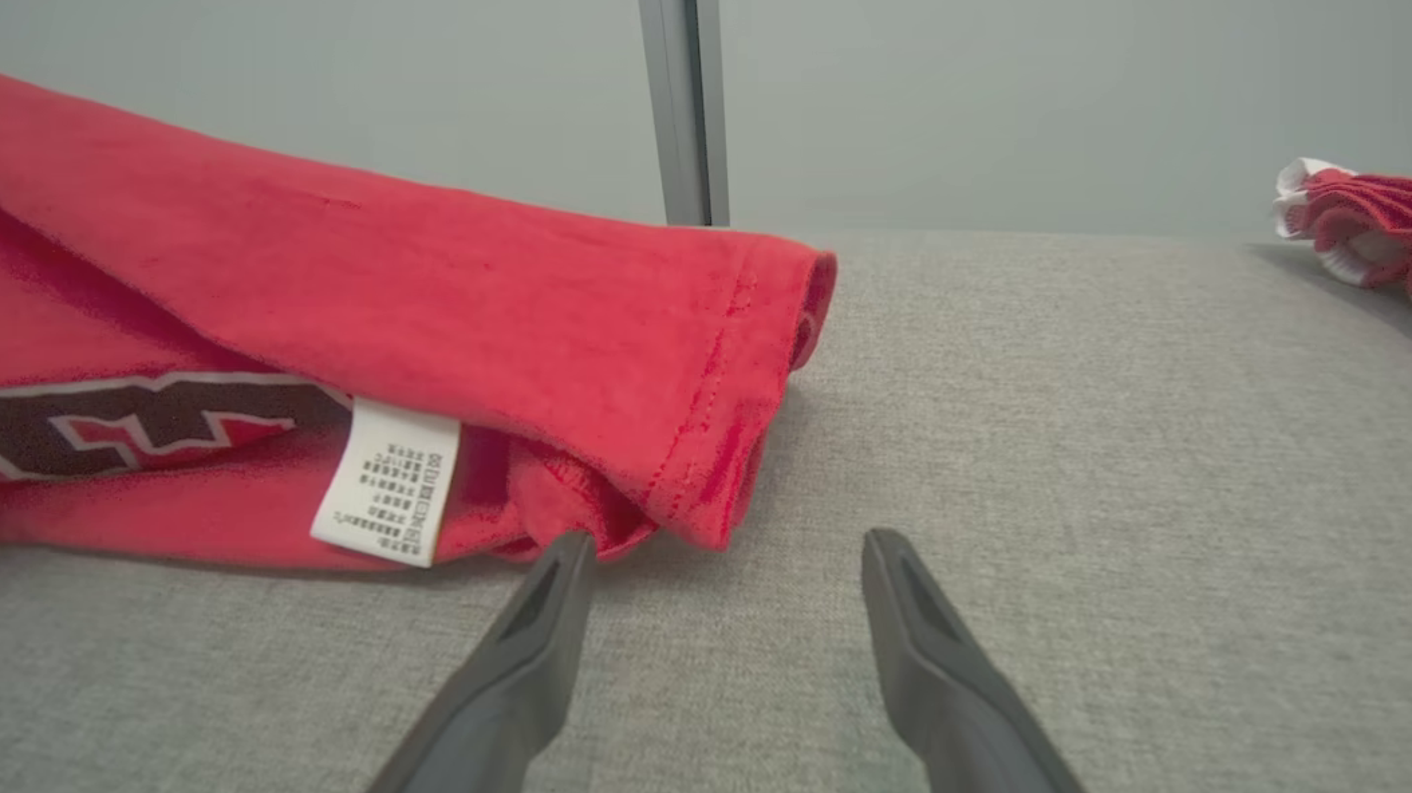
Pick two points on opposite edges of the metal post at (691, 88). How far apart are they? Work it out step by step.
Physical size ≈ 6.4 cm
Endpoints: (651, 91), (721, 87)
Size in the image = √((721 - 651)² + (91 - 87)²) = 70 px
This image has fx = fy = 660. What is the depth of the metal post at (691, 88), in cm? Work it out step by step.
Depth = focal length × physical size / size in the image = 660 × 6.4 / 70 = 60.3 cm
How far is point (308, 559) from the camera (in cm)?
14.0
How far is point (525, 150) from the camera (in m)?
0.64
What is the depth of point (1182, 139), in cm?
51.9
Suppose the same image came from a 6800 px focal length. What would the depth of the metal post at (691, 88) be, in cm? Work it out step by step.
Depth = focal length × physical size / size in the image = 6800 × 6.4 / 70 = 621.7 cm
